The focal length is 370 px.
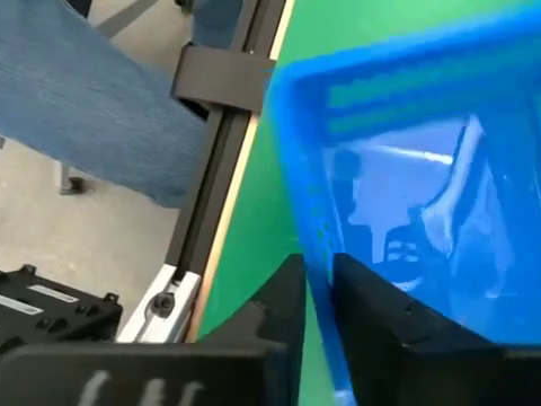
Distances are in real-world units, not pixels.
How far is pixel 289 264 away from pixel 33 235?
115.6 cm

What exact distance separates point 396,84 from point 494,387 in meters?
0.093

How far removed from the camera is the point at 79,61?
37.5 cm

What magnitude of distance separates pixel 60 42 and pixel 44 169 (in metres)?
0.805

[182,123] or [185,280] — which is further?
[182,123]

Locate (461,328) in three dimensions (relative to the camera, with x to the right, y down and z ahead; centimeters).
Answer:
(3.3, 2.2, 6.2)

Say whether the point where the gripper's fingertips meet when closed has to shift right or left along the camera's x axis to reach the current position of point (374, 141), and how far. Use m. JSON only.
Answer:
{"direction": "right", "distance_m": 0.024}

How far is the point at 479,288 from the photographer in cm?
12.9

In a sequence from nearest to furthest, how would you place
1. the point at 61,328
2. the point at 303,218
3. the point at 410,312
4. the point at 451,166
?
the point at 410,312 → the point at 303,218 → the point at 451,166 → the point at 61,328

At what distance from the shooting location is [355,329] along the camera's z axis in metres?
0.082

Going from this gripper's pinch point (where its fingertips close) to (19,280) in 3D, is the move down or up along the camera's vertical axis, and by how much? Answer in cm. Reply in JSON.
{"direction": "down", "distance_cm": 4.4}

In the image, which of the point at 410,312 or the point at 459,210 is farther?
the point at 459,210

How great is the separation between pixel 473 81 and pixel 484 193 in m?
0.039

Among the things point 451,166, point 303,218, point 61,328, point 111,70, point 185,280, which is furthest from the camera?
point 111,70

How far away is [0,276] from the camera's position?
0.296 metres

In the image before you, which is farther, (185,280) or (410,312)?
(185,280)

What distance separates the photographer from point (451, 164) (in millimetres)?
129

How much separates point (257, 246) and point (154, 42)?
106.5cm

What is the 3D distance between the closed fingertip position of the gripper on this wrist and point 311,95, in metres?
0.052

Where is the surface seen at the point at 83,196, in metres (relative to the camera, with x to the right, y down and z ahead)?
(-0.515, -0.017, 1.022)

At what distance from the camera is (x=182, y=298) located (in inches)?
5.75

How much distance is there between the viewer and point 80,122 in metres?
0.386

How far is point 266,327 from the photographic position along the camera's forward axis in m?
0.062

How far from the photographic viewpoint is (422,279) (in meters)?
0.132

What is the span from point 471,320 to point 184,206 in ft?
0.401

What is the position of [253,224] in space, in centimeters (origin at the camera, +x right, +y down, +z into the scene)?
(-0.7, 0.9, 15.3)

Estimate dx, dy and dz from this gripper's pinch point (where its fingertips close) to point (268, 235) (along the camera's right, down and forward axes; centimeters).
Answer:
(-1.5, -0.6, 4.3)
